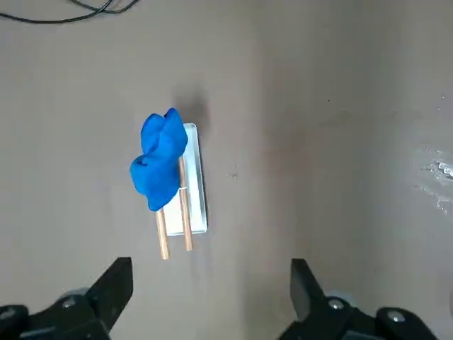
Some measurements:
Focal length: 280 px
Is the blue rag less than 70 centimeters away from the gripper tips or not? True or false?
true

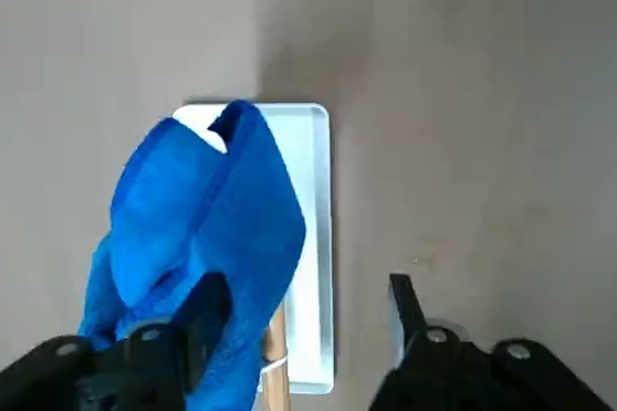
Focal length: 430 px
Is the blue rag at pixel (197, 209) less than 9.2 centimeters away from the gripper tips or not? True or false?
true

